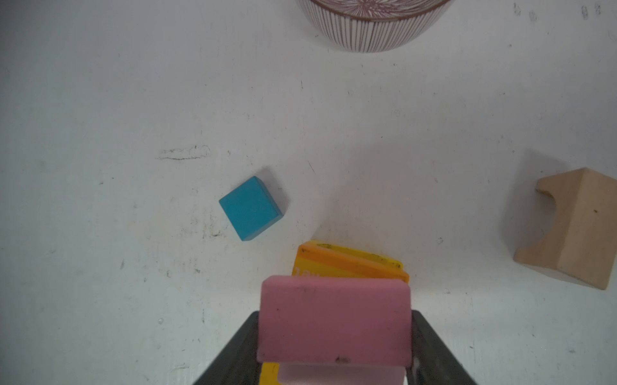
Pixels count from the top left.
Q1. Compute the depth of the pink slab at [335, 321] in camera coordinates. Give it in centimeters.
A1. 8.6 cm

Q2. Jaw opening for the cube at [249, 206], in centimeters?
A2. 3.1 cm

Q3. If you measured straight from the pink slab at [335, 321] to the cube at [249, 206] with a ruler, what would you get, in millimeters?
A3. 88 mm

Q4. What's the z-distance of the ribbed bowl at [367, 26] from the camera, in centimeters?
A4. 10.8 cm

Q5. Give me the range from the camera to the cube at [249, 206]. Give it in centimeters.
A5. 14.0 cm

